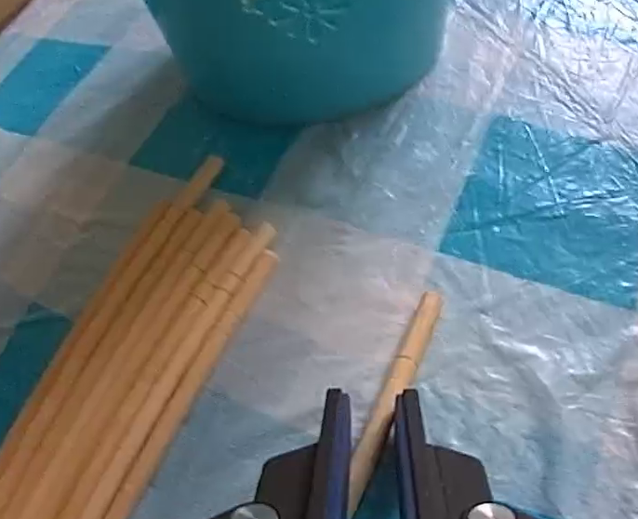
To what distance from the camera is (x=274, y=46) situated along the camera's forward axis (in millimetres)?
153

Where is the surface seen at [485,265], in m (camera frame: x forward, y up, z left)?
(0.144, -0.001, -0.043)

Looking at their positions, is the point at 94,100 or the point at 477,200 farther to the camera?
the point at 94,100

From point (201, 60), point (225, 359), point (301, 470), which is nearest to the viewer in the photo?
point (301, 470)

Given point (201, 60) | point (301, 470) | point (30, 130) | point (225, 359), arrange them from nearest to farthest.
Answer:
point (301, 470), point (225, 359), point (201, 60), point (30, 130)

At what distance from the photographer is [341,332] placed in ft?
0.46

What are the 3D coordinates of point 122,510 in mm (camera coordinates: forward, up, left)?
(124, -60, 49)

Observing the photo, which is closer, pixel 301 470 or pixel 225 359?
pixel 301 470

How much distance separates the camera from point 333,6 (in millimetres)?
144

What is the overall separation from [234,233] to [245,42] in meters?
0.05

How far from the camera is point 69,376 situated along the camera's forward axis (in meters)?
0.14

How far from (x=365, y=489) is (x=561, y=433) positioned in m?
0.05

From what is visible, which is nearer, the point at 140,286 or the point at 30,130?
the point at 140,286

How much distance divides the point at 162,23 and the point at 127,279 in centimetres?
7.9

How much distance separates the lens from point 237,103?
17.9 centimetres

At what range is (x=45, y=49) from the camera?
0.24 metres

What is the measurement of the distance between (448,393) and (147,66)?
17.3 centimetres

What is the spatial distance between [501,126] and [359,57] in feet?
0.16

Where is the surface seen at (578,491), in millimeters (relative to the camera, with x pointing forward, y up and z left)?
(108, -51, -56)

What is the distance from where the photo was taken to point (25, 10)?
27.0 cm

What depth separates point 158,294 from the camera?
0.15m

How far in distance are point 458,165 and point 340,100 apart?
0.137 feet

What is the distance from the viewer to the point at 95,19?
0.25m
